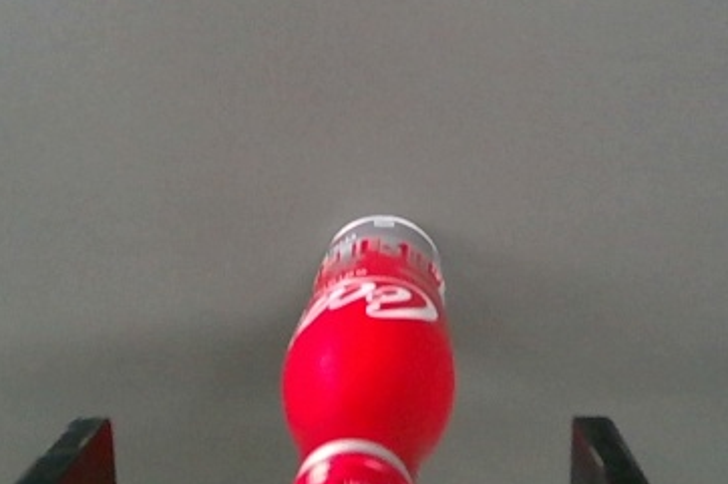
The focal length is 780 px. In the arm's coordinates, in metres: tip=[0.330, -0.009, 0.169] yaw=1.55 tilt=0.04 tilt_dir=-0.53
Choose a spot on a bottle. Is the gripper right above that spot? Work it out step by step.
Bottle: at (369, 376)
Spot straight below the gripper: (357, 300)
Error right in the image ≈ 0.004 m
Error up in the image ≈ -0.010 m
Image right, in the arm's axes = (cos(yaw), sin(yaw)) = (cos(1.55), sin(1.55)) = (0.021, 1.000)
Image up, in the arm's axes = (-sin(yaw), cos(yaw)) = (-1.000, 0.021)
Move = error right · image right + error up · image up = 0.004 · (0.021, 1.000) + (-0.010) · (-1.000, 0.021) = (0.010, 0.004) m
Target = tip + move = (0.330, -0.009) + (0.010, 0.004) = (0.340, -0.005) m
Length of the move = √(0.010² + 0.004²) = 0.011 m
Lined up (within 0.02 m)? 0.011 < 0.02, so yes
